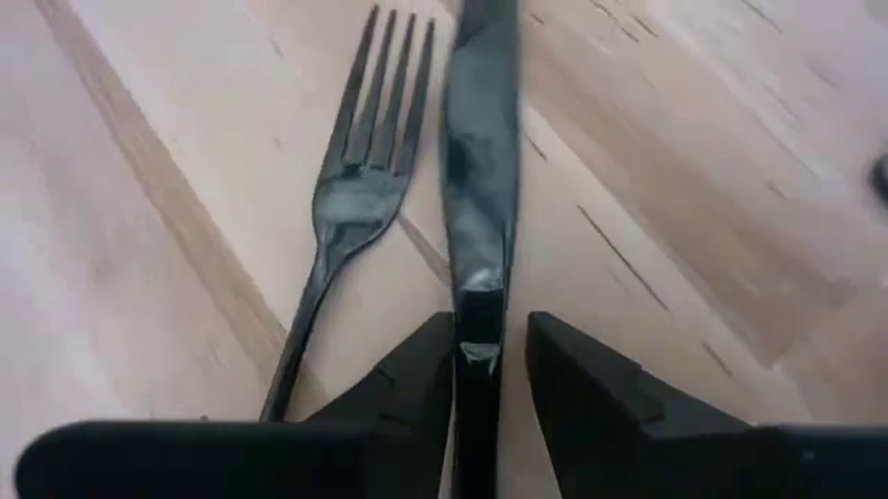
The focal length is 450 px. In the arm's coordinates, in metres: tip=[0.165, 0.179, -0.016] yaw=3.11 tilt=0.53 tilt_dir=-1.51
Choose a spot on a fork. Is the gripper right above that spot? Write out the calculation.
Fork: at (362, 179)
Where the gripper would land: (492, 330)
Gap right in the picture ≈ -0.032 m
Gap up in the picture ≈ 0.038 m
Picture right, in the arm's axes = (cos(yaw), sin(yaw)) = (cos(3.11), sin(3.11)) = (-1.000, 0.032)
Picture up, in the arm's axes = (-sin(yaw), cos(yaw)) = (-0.032, -1.000)
Move = gap right × picture right + gap up × picture up = -0.032 × (-1.000, 0.032) + 0.038 × (-0.032, -1.000) = (0.031, -0.039) m
Target = tip + move = (0.165, 0.179) + (0.031, -0.039) = (0.196, 0.140) m
Length of the move = √(0.031² + (-0.039)²) = 0.050 m
Lined up (within 0.02 m)? 0.050 ≥ 0.02, so no
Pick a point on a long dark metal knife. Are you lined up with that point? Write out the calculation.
Long dark metal knife: at (479, 132)
Where the gripper would land: (492, 330)
Gap right in the picture ≈ -0.003 m
Gap up in the picture ≈ 0.049 m
Picture right, in the arm's axes = (cos(yaw), sin(yaw)) = (cos(3.11), sin(3.11)) = (-1.000, 0.032)
Picture up, in the arm's axes = (-sin(yaw), cos(yaw)) = (-0.032, -1.000)
Move = gap right × picture right + gap up × picture up = -0.003 × (-1.000, 0.032) + 0.049 × (-0.032, -1.000) = (0.001, -0.049) m
Target = tip + move = (0.165, 0.179) + (0.001, -0.049) = (0.166, 0.130) m
Length of the move = √(0.001² + (-0.049)²) = 0.049 m
Lined up (within 0.02 m)? 0.049 ≥ 0.02, so no
